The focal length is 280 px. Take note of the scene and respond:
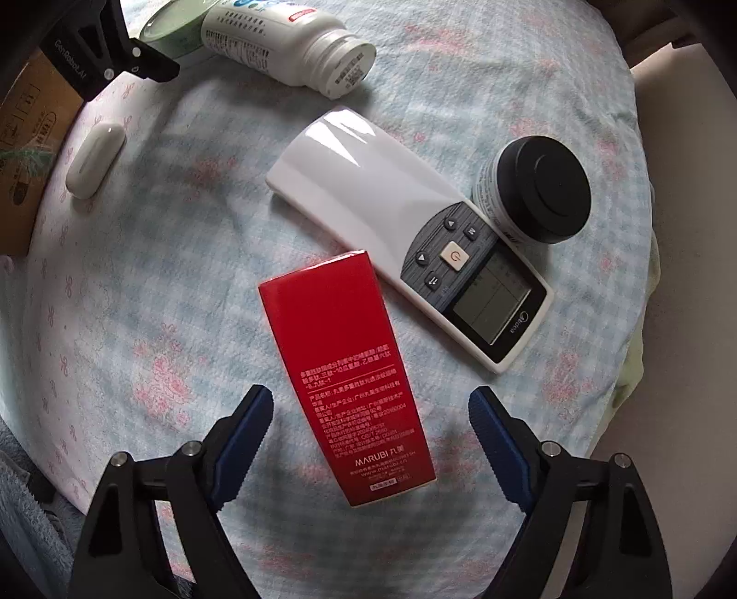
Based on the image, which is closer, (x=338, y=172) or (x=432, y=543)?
(x=338, y=172)

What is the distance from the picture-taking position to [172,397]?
0.477ft

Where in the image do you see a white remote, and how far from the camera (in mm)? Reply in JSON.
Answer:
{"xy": [409, 226], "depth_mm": 131}

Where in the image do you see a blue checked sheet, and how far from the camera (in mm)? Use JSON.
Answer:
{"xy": [184, 286], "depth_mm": 144}

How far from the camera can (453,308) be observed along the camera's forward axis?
138mm

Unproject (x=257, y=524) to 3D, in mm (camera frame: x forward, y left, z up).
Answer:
(158, 84, -161)

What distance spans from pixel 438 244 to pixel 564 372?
142 millimetres

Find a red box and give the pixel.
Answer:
(346, 368)

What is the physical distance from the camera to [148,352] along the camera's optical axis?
14.0 cm

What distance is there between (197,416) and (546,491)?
0.18m

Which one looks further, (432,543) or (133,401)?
(432,543)

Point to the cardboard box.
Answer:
(27,138)

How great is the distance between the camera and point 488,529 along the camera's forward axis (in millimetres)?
184

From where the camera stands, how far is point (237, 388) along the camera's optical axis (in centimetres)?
15.2

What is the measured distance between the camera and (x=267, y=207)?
0.14 metres

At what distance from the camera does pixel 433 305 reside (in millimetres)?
137

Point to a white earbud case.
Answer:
(94, 159)

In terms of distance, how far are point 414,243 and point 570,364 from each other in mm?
155

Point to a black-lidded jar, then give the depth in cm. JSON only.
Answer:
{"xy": [539, 189], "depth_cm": 10.2}

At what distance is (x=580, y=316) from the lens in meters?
0.17

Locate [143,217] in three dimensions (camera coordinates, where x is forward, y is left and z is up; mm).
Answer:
(129, 142, 60)

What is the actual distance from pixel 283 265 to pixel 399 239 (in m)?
0.06
